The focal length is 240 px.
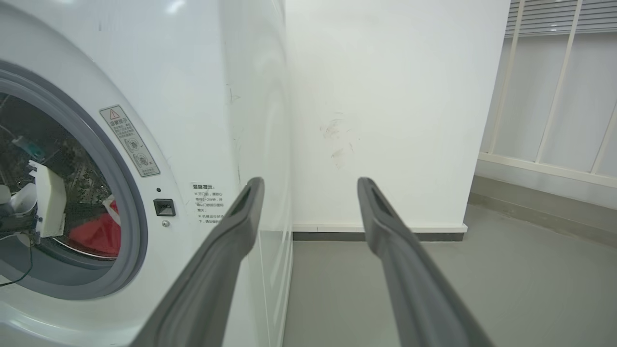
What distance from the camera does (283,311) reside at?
0.61 m

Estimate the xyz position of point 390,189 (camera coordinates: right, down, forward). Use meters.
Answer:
(0.315, 0.068, 0.894)

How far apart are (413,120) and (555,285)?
2.320ft

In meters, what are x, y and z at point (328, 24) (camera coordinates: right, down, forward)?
(0.066, -0.457, 0.734)

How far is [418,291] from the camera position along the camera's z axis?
63 mm

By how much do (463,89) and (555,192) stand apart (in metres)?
1.00

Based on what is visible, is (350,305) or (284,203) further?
(350,305)

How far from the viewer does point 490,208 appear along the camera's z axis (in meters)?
1.19

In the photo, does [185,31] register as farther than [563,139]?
No

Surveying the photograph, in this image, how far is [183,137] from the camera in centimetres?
23.0

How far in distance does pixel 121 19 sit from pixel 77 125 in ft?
0.43

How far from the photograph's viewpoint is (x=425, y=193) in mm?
891

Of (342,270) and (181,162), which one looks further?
(342,270)

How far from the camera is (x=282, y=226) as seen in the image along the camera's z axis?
22.87 inches

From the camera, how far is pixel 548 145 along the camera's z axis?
3.804 feet

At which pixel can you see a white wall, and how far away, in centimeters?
(395, 120), 81.6 centimeters

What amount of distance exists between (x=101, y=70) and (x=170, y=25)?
82mm

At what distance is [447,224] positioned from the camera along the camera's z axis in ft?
3.05
